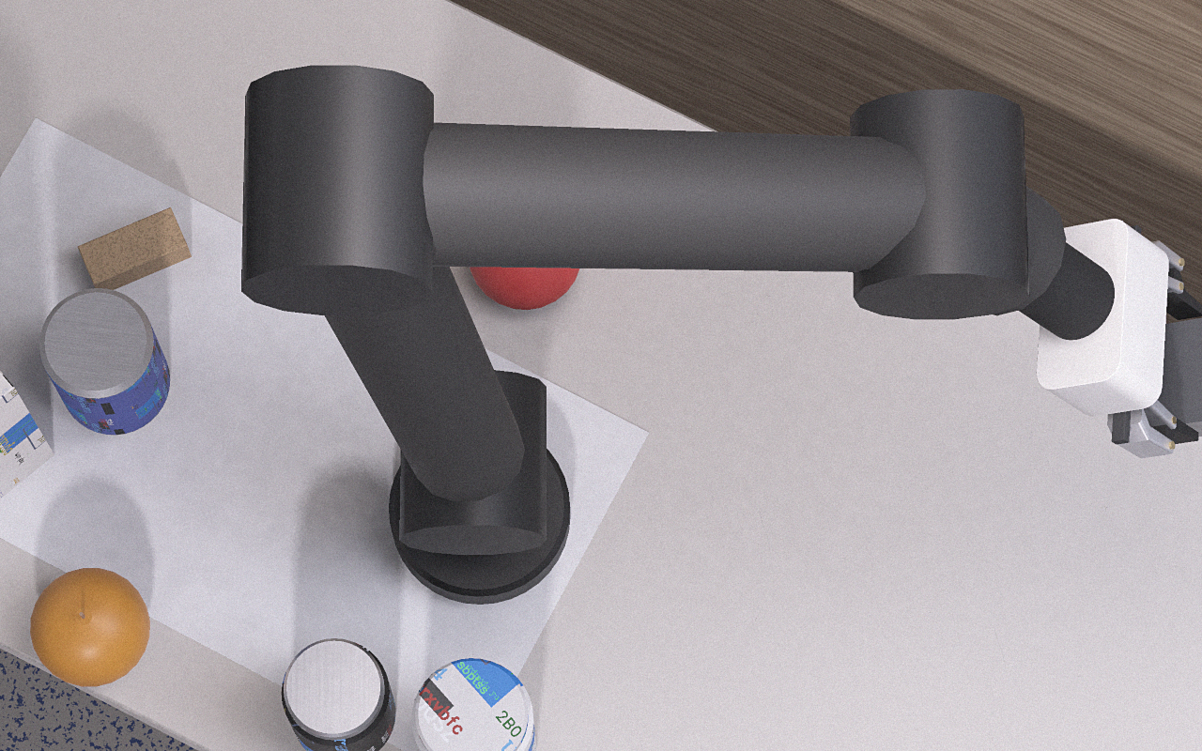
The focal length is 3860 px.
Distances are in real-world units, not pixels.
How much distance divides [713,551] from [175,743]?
970 millimetres

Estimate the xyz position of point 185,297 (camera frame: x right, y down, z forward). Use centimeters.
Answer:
(-28.2, -5.3, 262.0)

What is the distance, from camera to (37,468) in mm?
2589

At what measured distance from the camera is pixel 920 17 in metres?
2.75

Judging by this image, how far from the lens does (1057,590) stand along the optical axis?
8.436ft

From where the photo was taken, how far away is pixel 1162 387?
2.20 meters

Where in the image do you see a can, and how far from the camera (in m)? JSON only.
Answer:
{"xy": [105, 360], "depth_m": 2.495}

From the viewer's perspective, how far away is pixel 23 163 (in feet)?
8.67

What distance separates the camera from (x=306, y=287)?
184.7 centimetres

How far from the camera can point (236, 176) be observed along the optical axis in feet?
8.67

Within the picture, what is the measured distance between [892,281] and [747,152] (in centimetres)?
10.7

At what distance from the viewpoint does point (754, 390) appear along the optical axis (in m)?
2.60

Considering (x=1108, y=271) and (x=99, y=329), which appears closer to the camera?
(x=1108, y=271)

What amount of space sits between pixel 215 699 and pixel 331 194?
80.3cm

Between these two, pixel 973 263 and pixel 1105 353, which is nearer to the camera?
pixel 973 263

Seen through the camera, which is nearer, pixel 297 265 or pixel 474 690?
pixel 297 265

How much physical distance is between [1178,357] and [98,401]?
0.72m

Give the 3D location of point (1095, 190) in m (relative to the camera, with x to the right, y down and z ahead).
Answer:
(0.372, -0.139, 2.900)
